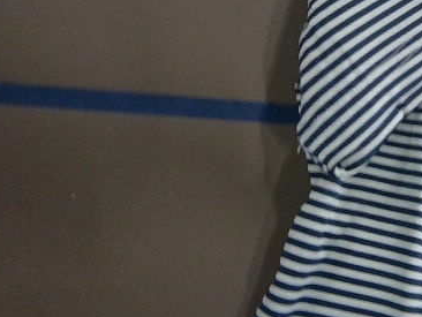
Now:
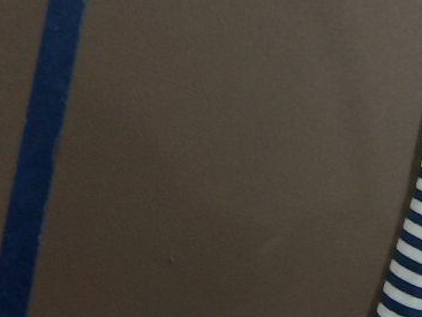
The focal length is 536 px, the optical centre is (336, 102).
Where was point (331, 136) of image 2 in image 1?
out of view
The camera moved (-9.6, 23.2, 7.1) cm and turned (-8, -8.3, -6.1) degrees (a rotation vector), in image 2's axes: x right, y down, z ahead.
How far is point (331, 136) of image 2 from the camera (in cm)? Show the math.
Match in image 1: out of view, so can't triangulate
Estimated depth ≈ 16.3 cm
